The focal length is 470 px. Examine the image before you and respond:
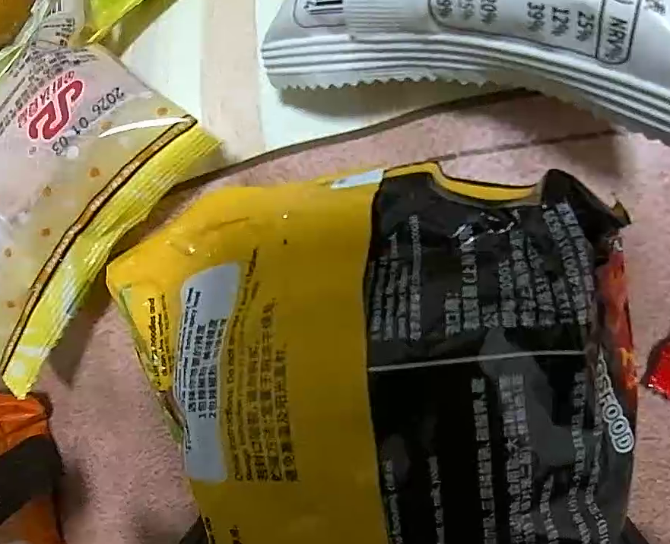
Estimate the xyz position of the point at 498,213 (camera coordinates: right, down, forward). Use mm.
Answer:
(30, -12, 83)

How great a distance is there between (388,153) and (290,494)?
0.084 meters

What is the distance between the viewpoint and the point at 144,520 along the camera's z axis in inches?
5.50

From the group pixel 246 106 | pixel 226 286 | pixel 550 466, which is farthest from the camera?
pixel 246 106

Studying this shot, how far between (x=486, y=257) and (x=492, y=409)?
26 mm

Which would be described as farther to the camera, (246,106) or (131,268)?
(246,106)

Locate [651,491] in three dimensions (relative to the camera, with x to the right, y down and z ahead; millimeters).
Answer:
(77, 51, 86)

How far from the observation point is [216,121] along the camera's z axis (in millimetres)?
135

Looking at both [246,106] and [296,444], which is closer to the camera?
[296,444]

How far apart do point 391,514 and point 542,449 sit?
26 mm

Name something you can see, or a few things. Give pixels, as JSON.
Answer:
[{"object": "pale yellow-edged packet", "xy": [59, 207]}]

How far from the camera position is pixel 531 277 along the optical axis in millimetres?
72

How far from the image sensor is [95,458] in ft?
0.484

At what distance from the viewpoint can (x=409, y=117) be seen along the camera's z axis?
117 millimetres

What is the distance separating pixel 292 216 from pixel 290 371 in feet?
0.113

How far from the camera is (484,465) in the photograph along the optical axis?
6.4 cm

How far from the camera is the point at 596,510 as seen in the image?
0.200 ft

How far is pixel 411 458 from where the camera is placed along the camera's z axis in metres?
0.067
